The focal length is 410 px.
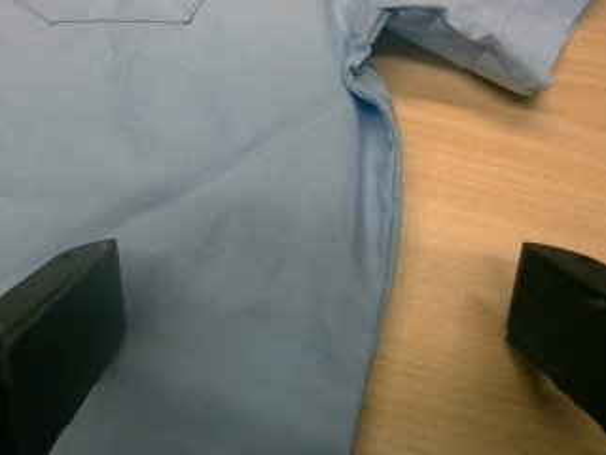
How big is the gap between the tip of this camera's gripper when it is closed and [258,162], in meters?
0.029

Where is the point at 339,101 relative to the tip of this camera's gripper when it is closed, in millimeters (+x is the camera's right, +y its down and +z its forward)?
(9, -44, 12)

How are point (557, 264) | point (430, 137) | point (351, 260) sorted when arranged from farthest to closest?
point (430, 137) > point (351, 260) > point (557, 264)

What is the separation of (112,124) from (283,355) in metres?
0.086

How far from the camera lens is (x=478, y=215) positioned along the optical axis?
4.56 inches

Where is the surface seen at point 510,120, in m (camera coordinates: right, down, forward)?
(0.065, -0.034, 0.133)

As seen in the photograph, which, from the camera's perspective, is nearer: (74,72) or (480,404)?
(480,404)

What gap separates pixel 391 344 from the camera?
3.85 inches

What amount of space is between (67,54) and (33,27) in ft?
0.069

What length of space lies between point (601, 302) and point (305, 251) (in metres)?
0.059

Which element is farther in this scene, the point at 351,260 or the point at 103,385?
the point at 351,260

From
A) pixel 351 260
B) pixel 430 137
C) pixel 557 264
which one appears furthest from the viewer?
pixel 430 137

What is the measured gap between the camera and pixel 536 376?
0.097m

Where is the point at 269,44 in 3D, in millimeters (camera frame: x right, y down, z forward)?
(-11, -62, 139)

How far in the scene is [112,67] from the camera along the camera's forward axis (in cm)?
13.3

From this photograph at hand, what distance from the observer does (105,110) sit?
4.88 inches

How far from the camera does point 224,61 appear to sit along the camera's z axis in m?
0.135

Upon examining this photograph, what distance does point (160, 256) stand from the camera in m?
0.102

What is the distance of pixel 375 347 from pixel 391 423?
1.6 centimetres

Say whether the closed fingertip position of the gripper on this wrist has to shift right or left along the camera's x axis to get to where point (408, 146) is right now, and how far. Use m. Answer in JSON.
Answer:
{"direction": "right", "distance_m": 0.030}

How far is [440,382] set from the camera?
0.310ft

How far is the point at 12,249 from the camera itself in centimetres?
10.2

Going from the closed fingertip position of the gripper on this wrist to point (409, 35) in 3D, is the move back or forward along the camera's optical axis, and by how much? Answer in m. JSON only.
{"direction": "forward", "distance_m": 0.026}

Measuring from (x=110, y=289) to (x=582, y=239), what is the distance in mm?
118

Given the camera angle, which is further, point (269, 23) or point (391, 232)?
point (269, 23)

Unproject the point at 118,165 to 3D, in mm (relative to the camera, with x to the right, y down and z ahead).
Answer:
(-53, -18, 115)

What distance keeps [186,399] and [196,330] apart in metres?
0.015
